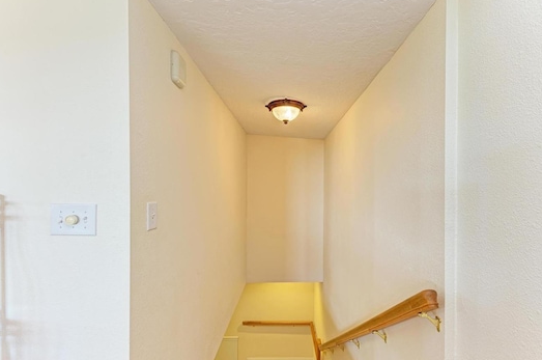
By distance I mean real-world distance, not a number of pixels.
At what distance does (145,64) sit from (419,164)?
1141mm

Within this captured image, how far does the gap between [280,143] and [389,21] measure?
8.17 feet

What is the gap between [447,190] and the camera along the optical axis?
915 millimetres

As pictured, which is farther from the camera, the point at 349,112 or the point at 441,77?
the point at 349,112

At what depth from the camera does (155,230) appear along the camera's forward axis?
1122 mm

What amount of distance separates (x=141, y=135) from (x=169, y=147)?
9.0 inches

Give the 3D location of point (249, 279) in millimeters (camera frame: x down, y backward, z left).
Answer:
(1283, -3471, 266)

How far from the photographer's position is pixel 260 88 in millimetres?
1914

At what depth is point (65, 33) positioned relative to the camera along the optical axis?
0.98m

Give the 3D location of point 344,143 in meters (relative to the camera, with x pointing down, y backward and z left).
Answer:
(-0.33, -2.45, -0.68)

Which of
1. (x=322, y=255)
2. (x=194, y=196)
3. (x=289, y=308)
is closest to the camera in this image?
(x=194, y=196)

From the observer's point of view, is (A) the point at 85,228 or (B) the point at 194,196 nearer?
(A) the point at 85,228

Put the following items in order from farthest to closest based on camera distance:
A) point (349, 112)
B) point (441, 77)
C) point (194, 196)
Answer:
point (349, 112) > point (194, 196) > point (441, 77)

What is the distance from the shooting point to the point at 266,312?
15.2 feet

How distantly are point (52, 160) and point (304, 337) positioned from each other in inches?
185

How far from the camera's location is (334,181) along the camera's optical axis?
2.90 metres

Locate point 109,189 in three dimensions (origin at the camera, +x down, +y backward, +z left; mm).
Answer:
(34, -955, 540)

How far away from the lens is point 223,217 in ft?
7.51

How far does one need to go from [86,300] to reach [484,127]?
1391 millimetres

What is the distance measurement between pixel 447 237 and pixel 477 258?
4.8 inches

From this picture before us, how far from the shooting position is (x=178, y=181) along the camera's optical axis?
4.45 ft

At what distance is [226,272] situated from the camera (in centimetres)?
240

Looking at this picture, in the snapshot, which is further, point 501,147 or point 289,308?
point 289,308
